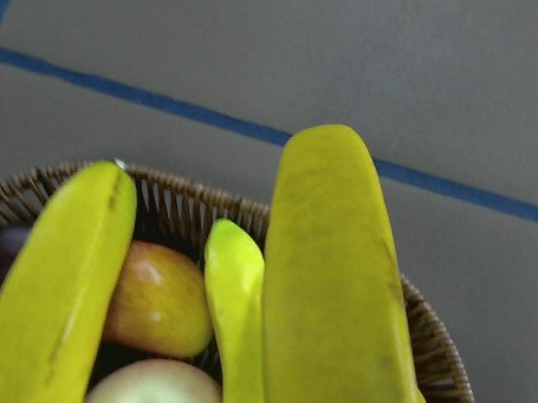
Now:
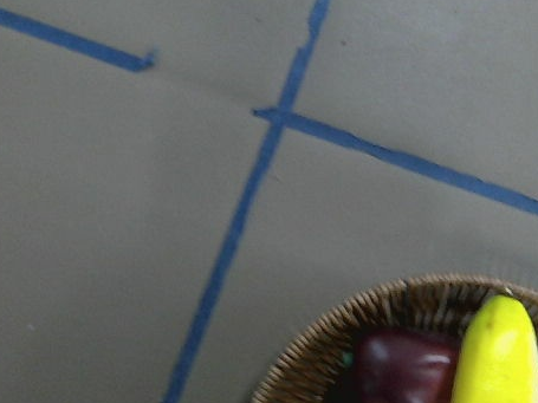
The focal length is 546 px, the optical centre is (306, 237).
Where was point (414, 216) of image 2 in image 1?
[104, 135]
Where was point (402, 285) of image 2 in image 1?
[34, 174]
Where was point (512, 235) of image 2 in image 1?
[204, 150]
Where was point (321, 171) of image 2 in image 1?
[14, 97]
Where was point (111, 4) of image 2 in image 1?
out of view
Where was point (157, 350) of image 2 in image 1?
out of view
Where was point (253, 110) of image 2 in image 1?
out of view
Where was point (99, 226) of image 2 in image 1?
out of view
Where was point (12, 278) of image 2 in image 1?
out of view
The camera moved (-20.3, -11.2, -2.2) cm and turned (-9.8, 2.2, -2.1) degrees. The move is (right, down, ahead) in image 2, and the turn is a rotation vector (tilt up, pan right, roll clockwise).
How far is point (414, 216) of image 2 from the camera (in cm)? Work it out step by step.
Same point in image 1: (104, 135)
Lens distortion: small
With the camera's turn undone = (104, 135) rotated by (9.8, -2.2, 2.1) degrees = (75, 23)
Disparity in x = 75 - 414 = -339 px
Pixels from centre = 75 - 306 = -231 px
Depth = (focal length * move right - pixels from centre * move ahead) / disparity = (546 * (-20.3) - (-231) * (-2.2)) / (-339) = (-11083.8 - 508.2) / (-339) = -11592 / (-339) = 34.2 cm
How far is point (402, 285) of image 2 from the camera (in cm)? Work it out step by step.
Same point in image 1: (34, 174)
Lens distortion: small
With the camera's turn undone = (34, 174) rotated by (9.8, -2.2, 2.1) degrees = (1, 63)
Disparity in x = 1 - 402 = -401 px
Pixels from centre = 1 - 306 = -305 px
Depth = (focal length * move right - pixels from centre * move ahead) / disparity = (546 * (-20.3) - (-305) * (-2.2)) / (-401) = (-11083.8 - 671) / (-401) = -11754.8 / (-401) = 29.3 cm
